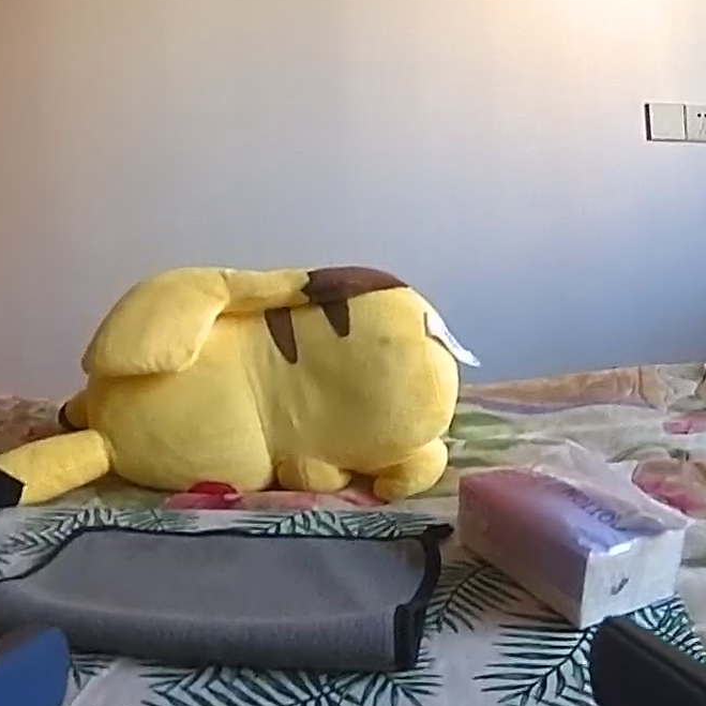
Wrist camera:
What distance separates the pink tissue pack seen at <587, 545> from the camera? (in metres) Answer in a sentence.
The camera sees the pink tissue pack seen at <587, 545> at a depth of 0.448 metres.
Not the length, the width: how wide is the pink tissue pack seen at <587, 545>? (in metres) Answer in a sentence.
A grasp on the pink tissue pack seen at <587, 545> requires a jaw opening of about 0.097 metres.
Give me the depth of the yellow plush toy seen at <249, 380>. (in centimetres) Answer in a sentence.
The yellow plush toy seen at <249, 380> sits 75.3 centimetres from the camera.
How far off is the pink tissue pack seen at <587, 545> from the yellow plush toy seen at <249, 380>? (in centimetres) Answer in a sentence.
As the crow flies, the yellow plush toy seen at <249, 380> to the pink tissue pack seen at <587, 545> is 40.0 centimetres.
